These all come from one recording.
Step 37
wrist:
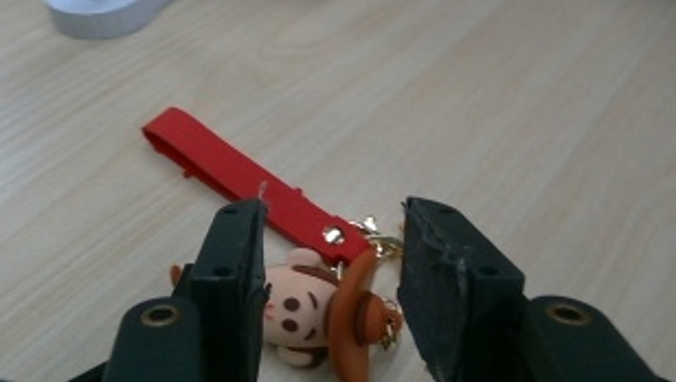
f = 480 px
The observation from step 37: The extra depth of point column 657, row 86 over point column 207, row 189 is 6.6 cm.
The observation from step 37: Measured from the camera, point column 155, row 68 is 23.3 cm away.
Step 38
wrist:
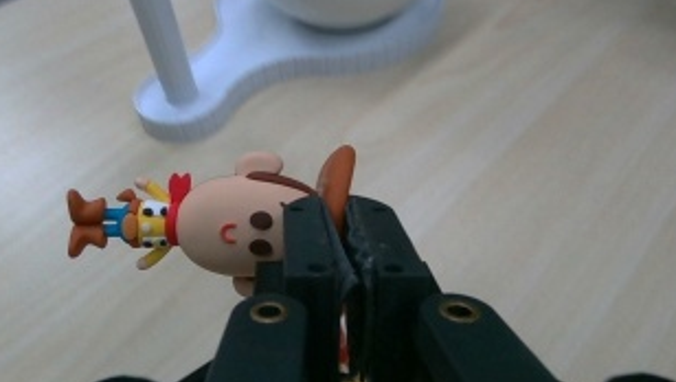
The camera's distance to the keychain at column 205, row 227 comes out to 12.3 cm.
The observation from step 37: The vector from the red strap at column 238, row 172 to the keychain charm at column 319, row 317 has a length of 7.0 cm.
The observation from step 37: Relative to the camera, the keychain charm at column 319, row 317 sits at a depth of 14.2 cm.
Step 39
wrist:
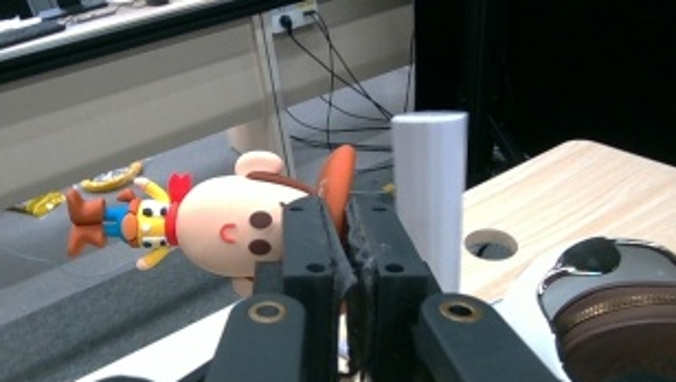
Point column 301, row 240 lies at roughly 9.0 cm from the camera.
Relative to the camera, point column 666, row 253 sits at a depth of 30.5 cm.
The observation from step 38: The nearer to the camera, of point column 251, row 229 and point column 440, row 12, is point column 251, row 229.
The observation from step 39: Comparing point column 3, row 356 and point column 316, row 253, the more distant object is point column 3, row 356.
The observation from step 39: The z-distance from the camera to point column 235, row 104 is 161.6 cm.
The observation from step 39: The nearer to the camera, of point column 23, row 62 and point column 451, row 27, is point column 23, row 62.
